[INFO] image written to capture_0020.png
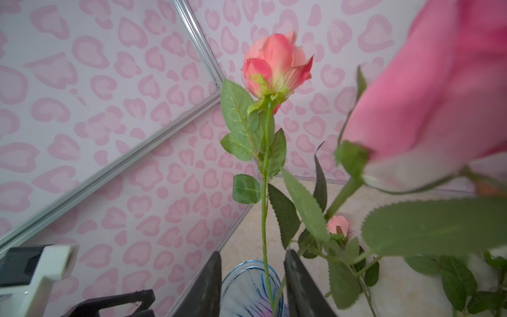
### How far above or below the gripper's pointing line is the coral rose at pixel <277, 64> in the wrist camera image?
Should be 8.7 centimeters up.

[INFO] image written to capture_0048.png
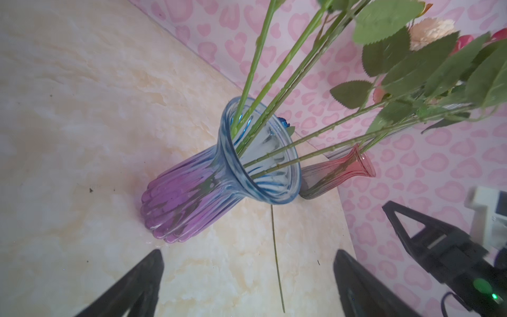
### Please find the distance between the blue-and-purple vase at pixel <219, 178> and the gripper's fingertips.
8.0 centimeters in a straight line.

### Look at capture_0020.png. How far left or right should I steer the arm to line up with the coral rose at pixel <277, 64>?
Close to 2.8 centimeters right.

